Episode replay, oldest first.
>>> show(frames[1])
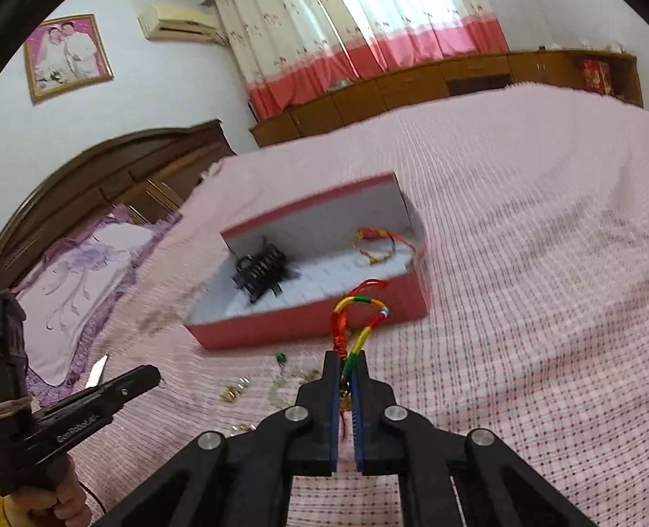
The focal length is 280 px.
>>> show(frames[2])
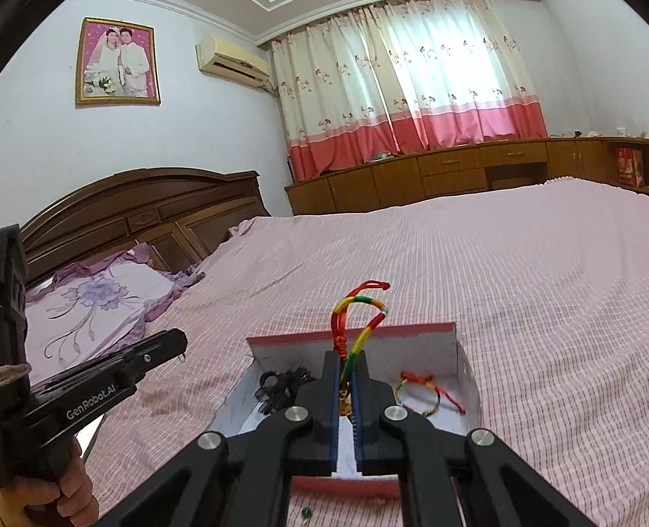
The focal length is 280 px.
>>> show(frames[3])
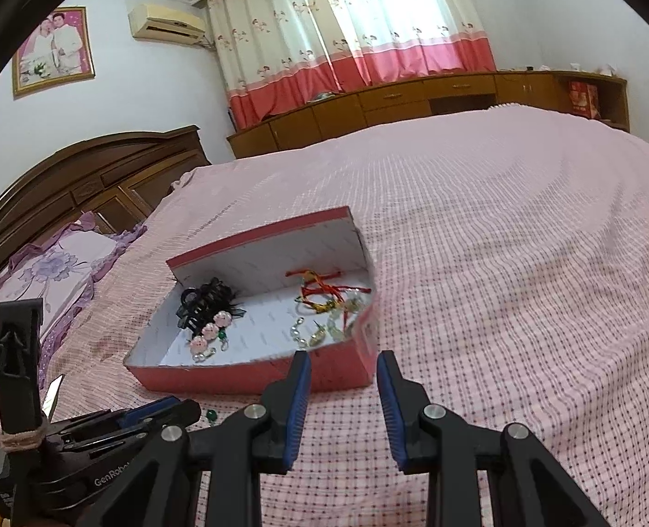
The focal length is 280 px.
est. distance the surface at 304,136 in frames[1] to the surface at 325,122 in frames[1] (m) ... 0.21
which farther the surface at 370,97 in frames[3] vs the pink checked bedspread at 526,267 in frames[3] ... surface at 370,97 in frames[3]
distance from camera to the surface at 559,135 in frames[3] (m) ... 0.52
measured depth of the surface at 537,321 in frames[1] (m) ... 0.16
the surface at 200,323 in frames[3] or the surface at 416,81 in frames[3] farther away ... surface at 416,81 in frames[3]
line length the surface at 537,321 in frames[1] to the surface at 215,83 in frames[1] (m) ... 2.55
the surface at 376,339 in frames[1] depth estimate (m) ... 0.23
